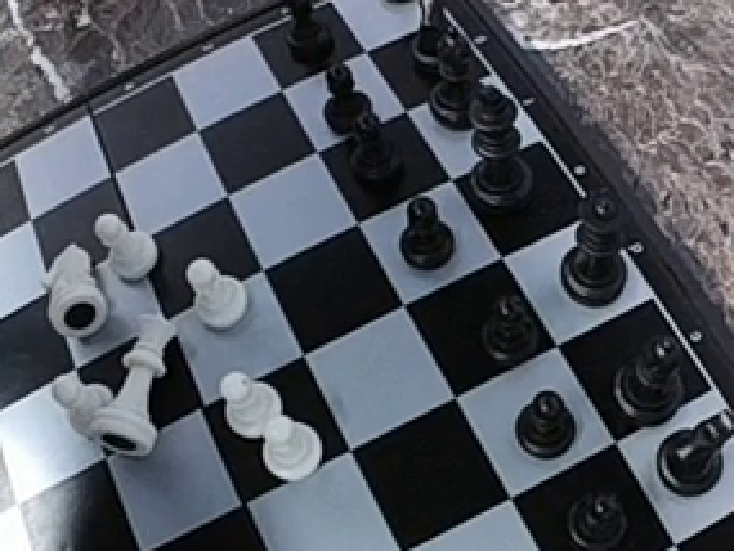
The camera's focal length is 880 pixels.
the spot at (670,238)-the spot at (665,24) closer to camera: The spot at (670,238)
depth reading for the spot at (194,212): 27.9 cm
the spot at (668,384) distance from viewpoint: 21.5 cm
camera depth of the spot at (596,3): 32.0 cm
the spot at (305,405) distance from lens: 24.1 cm
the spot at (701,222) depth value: 26.9 cm
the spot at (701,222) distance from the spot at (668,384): 7.6 cm
